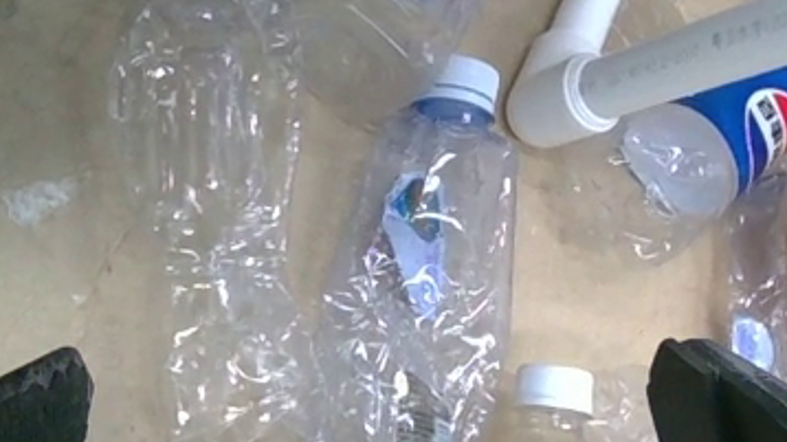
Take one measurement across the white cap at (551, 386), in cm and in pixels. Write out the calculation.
Physical span ≈ 3.0 cm
Edge pixels: (515, 381), (591, 392)
Span in pixels = √((591 − 515)² + (392 − 381)²) = 77 px
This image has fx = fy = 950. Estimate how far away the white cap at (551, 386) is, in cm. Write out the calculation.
Distance from the camera = focal length × physical span / span in pixels = 950 × 3.0 / 77 = 37.0 cm
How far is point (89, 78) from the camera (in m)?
0.32
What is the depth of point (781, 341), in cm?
45.7
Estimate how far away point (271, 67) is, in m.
0.31
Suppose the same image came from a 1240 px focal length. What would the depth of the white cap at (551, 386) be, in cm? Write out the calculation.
Distance from the camera = focal length × physical span / span in pixels = 1240 × 3.0 / 77 = 48.3 cm
